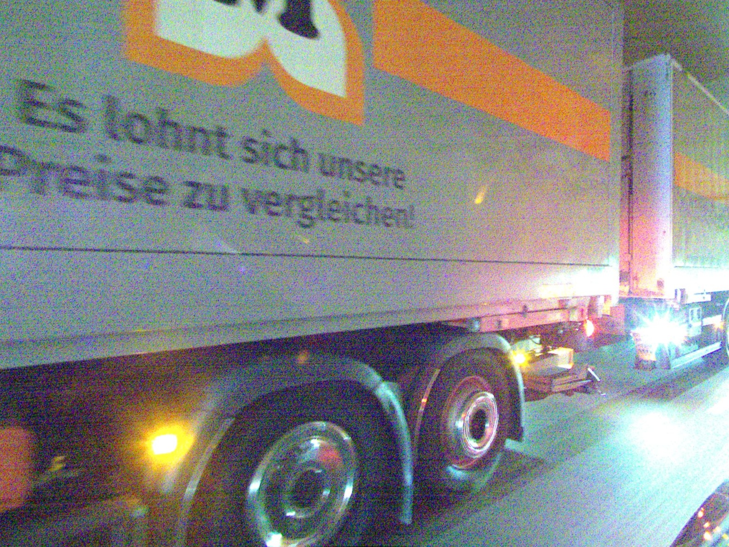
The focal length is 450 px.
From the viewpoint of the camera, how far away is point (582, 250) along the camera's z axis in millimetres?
3777

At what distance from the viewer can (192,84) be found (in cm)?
152

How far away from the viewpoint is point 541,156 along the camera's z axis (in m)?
3.30

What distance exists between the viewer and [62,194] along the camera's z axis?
1372mm

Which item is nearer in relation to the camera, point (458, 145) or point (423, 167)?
point (423, 167)

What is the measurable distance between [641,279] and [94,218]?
5864 mm

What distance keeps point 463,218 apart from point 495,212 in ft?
1.13

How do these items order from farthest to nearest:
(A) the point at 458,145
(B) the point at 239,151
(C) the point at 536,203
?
(C) the point at 536,203 > (A) the point at 458,145 > (B) the point at 239,151

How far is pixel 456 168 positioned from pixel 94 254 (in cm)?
194

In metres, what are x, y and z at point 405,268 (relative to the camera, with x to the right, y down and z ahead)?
(0.22, -0.03, 2.41)

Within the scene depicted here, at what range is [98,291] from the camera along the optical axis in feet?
4.58

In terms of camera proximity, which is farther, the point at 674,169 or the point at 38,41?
the point at 674,169

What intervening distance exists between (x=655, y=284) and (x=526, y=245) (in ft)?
10.6

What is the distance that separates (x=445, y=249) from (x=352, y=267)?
728 mm

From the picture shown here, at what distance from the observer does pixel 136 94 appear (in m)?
1.48

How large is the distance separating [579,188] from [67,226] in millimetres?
3586

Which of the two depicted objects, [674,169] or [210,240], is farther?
[674,169]

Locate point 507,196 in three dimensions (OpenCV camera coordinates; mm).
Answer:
(955, -498, 3024)

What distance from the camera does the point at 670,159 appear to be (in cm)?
528

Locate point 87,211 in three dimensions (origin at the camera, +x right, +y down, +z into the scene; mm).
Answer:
(-864, -187, 1408)

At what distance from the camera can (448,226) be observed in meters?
2.62

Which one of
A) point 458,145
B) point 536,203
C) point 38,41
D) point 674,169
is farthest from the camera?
point 674,169

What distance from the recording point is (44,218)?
133 centimetres
